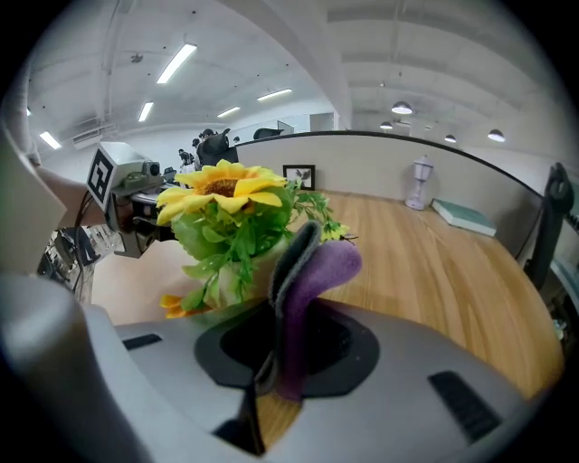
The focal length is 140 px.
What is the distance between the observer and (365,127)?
4152 mm

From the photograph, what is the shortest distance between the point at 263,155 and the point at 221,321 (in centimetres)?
72.5

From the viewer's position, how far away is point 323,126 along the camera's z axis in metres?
3.825

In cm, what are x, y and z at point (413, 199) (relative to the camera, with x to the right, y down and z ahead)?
(45.6, -11.0, 38.9)

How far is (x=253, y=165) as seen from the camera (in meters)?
0.694

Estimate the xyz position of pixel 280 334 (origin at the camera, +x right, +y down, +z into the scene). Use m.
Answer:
(-0.006, 0.075, 0.083)

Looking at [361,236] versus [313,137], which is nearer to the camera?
[361,236]

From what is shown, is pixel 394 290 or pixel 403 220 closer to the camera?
pixel 394 290

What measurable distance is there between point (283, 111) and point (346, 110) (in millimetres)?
2184

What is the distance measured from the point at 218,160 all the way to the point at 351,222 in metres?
1.053

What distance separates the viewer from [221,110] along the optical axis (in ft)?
13.186

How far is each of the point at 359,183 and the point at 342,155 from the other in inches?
5.28

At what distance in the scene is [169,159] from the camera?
3.667m

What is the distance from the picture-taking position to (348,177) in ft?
1.708

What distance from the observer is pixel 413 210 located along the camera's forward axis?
37.6 cm

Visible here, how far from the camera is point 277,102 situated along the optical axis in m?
3.795

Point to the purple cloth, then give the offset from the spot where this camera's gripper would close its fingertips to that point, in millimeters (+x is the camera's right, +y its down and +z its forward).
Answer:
[312, 270], offset (22, -26, -20)

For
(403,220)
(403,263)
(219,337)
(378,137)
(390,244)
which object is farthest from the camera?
(378,137)
